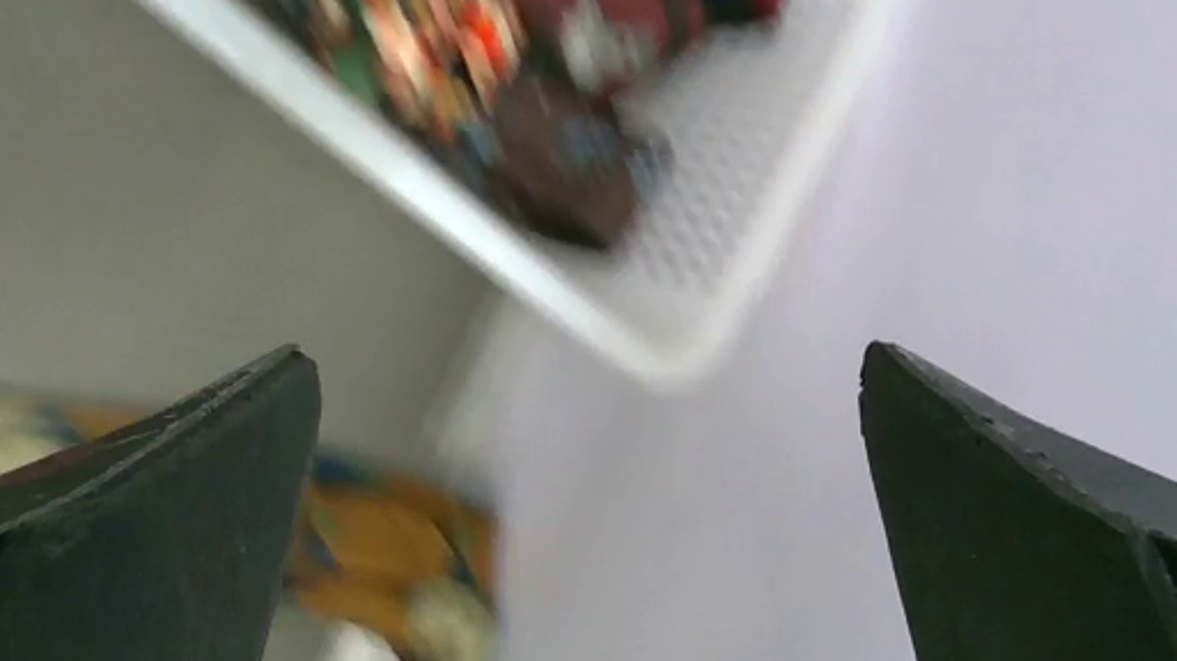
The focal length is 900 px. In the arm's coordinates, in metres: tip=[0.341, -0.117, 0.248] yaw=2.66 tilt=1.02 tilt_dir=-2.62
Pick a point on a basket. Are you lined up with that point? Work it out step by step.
Basket: pixel (753, 109)
Spot straight below the gripper: (173, 266)
Gap right in the picture ≈ 0.197 m
Gap up in the picture ≈ 0.062 m
Picture right, in the arm's axes = (cos(yaw), sin(yaw)) = (cos(2.66), sin(2.66)) = (-0.886, 0.463)
Picture up, in the arm's axes = (-sin(yaw), cos(yaw)) = (-0.463, -0.886)
Move = gap right × picture right + gap up × picture up = 0.197 × (-0.886, 0.463) + 0.062 × (-0.463, -0.886) = (-0.203, 0.036) m
New position = tip + move = (0.341, -0.117) + (-0.203, 0.036) = (0.138, -0.081) m
Distance to move = √((-0.203)² + 0.036²) = 0.206 m
Lined up (within 0.02 m)? 0.206 ≥ 0.02, so no
